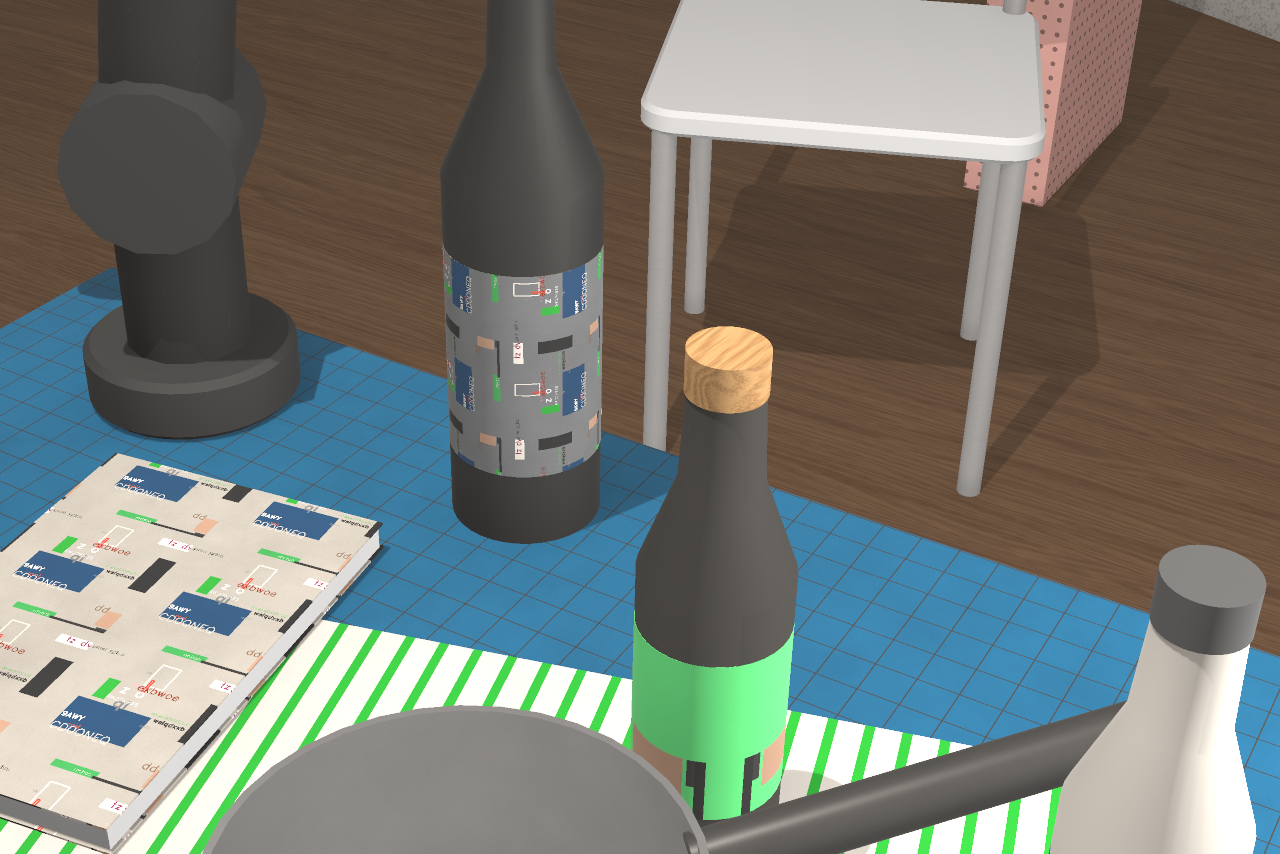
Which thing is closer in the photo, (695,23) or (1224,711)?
(1224,711)

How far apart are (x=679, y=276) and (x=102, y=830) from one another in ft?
6.582

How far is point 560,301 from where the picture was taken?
874 millimetres

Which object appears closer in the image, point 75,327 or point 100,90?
point 100,90

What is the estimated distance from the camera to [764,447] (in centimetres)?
66.0

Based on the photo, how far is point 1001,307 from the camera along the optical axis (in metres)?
2.112

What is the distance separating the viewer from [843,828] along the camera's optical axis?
639mm

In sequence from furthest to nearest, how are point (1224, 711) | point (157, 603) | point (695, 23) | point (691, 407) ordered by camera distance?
point (695, 23) > point (157, 603) > point (691, 407) > point (1224, 711)

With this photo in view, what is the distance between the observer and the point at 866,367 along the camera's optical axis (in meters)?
2.499

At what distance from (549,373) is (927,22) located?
1525 millimetres

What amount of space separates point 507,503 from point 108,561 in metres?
0.191

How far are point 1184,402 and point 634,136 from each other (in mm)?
1077

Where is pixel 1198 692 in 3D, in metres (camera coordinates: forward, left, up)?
(0.546, -0.161, -0.077)

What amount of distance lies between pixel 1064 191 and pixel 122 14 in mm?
2262

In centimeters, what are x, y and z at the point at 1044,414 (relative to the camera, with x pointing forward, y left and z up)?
(240.9, -51.6, 1.6)

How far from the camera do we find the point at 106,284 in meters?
1.160

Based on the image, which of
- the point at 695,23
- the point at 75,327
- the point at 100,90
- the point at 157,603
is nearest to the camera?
the point at 157,603

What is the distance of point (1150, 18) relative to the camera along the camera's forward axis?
11.948ft

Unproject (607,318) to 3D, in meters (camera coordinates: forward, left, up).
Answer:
(2.595, 0.045, 0.149)

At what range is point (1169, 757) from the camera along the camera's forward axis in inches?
22.00

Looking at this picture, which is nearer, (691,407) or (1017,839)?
(691,407)

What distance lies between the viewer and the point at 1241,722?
0.841m
